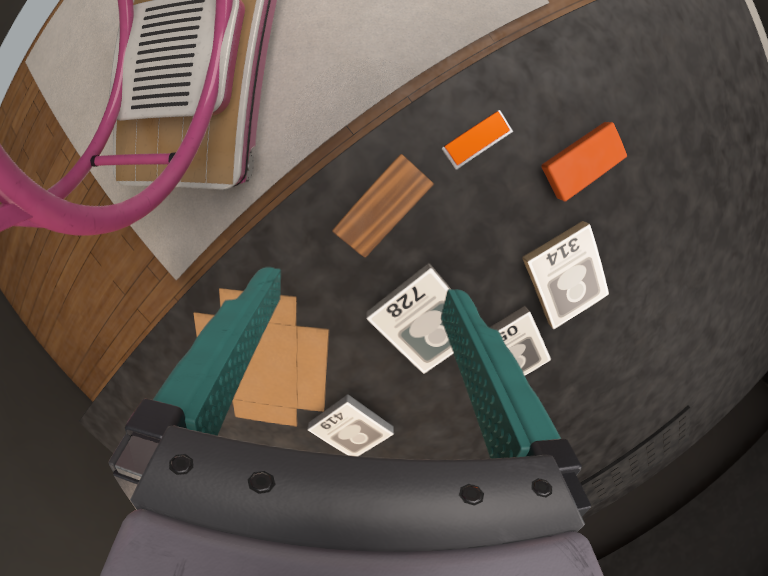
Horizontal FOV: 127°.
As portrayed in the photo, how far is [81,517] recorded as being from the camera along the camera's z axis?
103.1cm

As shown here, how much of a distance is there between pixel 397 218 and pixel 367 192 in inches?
2.11

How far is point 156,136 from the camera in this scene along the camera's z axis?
32.80 inches

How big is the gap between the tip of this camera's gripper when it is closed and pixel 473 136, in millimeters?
344

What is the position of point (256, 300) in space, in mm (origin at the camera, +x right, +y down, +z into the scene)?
(-50, 5, 128)

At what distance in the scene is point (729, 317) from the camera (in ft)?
1.91

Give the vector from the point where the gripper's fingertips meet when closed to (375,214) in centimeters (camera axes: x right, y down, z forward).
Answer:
(-0.1, -10.1, 28.7)

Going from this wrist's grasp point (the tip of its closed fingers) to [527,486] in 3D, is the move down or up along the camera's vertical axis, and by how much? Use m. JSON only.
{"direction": "down", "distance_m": 0.035}

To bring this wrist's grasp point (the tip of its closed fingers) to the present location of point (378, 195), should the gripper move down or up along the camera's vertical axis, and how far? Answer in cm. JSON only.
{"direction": "up", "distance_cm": 12.5}

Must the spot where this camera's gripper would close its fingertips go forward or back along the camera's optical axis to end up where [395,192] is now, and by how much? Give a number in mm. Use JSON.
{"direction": "forward", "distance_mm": 276}

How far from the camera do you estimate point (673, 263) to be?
510 millimetres

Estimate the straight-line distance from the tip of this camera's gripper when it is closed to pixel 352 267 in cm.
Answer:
32.7

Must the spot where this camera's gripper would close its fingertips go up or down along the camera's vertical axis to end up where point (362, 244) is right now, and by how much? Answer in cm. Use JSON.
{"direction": "up", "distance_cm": 6.3}

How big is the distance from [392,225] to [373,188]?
2.24 inches

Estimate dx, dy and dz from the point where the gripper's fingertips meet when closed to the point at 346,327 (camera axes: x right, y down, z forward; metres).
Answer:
(-0.048, 0.058, 0.364)

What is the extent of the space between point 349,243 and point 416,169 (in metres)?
0.14

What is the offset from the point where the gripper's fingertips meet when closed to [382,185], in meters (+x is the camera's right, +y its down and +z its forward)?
(0.008, -0.137, 0.272)

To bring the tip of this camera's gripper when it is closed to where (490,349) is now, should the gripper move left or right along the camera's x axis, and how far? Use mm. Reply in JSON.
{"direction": "right", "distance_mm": 49}

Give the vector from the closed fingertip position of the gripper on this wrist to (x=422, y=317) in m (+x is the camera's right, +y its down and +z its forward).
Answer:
(0.067, 0.040, 0.337)

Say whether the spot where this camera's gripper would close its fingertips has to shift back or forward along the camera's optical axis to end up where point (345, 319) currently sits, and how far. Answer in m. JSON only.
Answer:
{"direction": "forward", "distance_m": 0.358}
